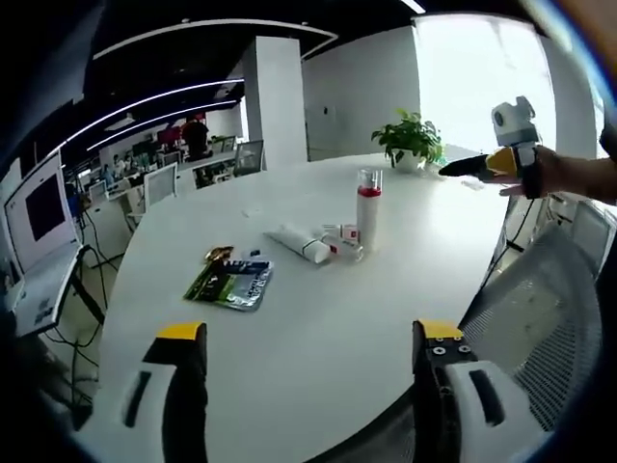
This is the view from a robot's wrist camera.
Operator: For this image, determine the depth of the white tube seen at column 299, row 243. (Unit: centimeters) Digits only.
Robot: 40.6
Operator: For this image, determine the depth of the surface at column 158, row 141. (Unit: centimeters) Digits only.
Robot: 329.6
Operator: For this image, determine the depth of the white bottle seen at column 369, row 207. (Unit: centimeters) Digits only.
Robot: 35.7
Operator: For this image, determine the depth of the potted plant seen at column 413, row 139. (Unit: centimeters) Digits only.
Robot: 85.1
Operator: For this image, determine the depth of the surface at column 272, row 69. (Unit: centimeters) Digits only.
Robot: 229.2
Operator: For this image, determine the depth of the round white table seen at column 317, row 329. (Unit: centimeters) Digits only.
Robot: 25.7
